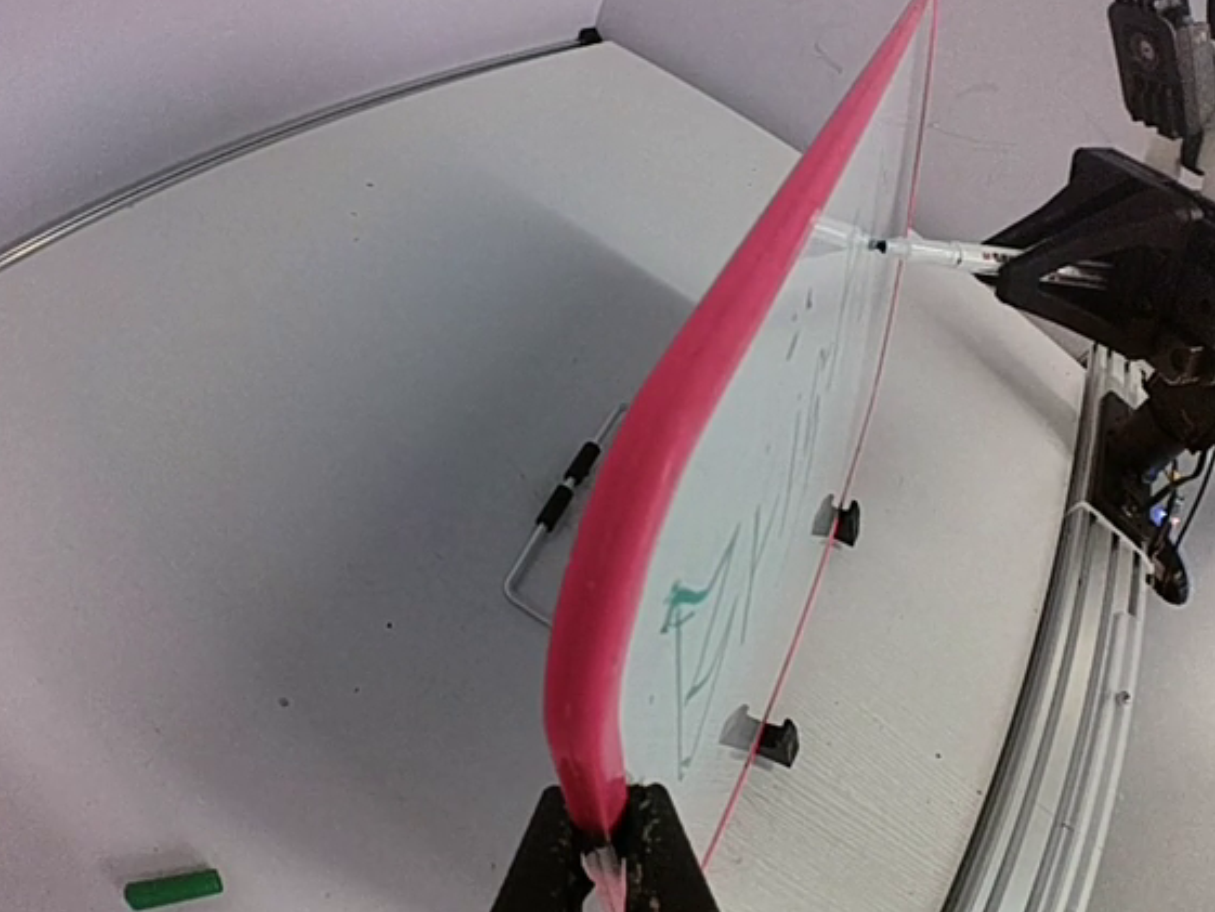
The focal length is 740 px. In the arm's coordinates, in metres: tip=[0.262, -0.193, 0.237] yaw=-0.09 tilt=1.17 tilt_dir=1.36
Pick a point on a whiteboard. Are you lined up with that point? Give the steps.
Whiteboard: pixel (637, 633)
Where the gripper would land if lowered vertically: (614, 808)
Error right in the picture ~ -0.010 m, ignoring height (the point only appears right of the landing spot because of the viewpoint)
Error up in the picture ~ 0.008 m
Picture right, in the arm's axes = (cos(yaw), sin(yaw)) = (cos(-0.09), sin(-0.09)) = (0.996, -0.090)
Picture up, in the arm's axes = (-sin(yaw), cos(yaw)) = (0.090, 0.996)
Move = error right * picture right + error up * picture up = -0.010 * (0.996, -0.090) + 0.008 * (0.090, 0.996) = (-0.009, 0.009) m
Goal = tip + move = (0.262, -0.193) + (-0.009, 0.009) = (0.253, -0.184) m
Length of the move = sqrt((-0.009)**2 + 0.009**2) = 0.013 m
Lined up (within 0.02 m)? 0.013 < 0.02, so yes
